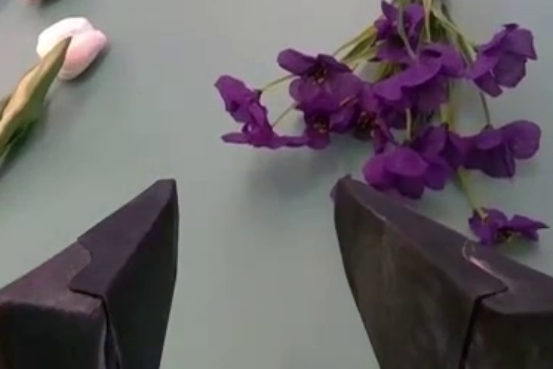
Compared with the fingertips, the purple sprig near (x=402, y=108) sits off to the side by 0.07 metres to the right.
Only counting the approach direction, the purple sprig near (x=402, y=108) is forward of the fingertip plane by 0.10 metres.
